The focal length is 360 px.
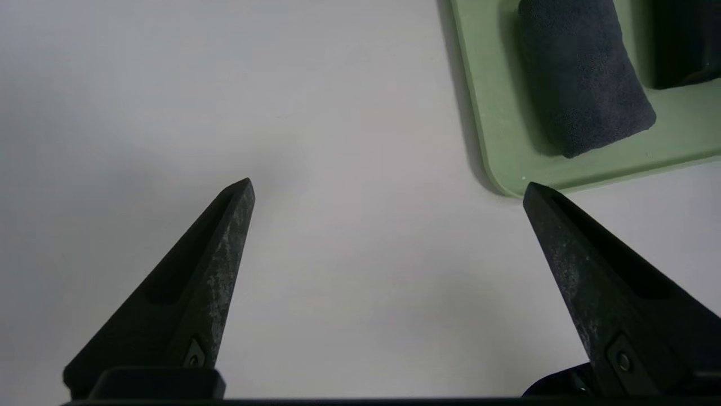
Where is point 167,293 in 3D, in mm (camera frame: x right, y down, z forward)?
(-41, 19, 78)

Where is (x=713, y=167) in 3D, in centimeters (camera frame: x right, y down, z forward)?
(31.7, -3.4, 32.3)

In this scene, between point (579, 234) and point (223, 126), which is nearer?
point (579, 234)

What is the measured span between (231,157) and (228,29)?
91 millimetres

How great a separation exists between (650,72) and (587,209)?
0.447ft

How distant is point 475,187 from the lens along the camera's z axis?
0.282 meters

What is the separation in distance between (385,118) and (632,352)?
223 mm

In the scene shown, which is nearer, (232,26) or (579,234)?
(579,234)

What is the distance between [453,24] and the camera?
0.936ft

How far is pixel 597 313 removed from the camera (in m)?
0.086

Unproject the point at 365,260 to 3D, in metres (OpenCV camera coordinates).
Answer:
(0.004, 0.040, 0.265)

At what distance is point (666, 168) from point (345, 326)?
297 millimetres

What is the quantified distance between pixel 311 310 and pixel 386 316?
55 millimetres

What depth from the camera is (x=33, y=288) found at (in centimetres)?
22.7

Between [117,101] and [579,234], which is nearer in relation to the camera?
[579,234]

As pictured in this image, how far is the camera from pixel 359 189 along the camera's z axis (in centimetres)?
26.6

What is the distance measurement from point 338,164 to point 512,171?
13.7cm

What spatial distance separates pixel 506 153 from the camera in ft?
0.936

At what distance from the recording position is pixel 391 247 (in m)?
0.269

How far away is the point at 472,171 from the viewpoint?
282mm

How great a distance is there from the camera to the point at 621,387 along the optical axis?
78 mm
